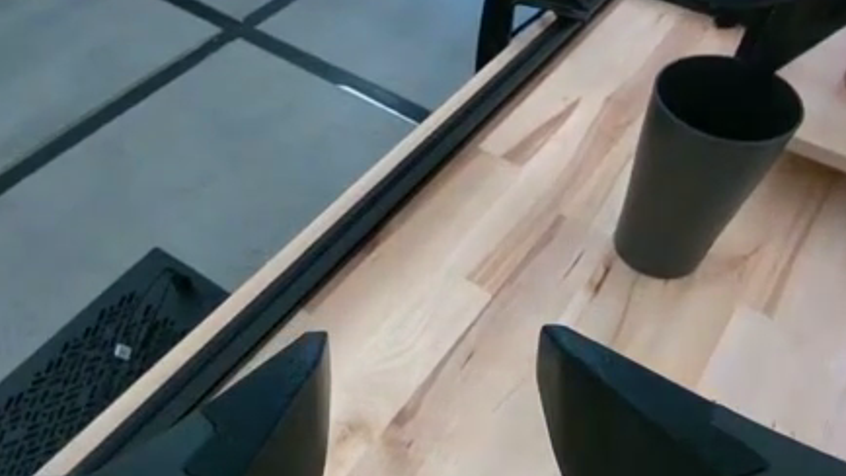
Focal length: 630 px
1. Which half of the photo would a careless crop have to discard to lose the black cup located at x=724, y=116, left or right?
1. left
2. right
2
2. Is the strip of image to the left of the black cup located at x=724, y=116 wider than the strip to its right?
1. no
2. yes
2
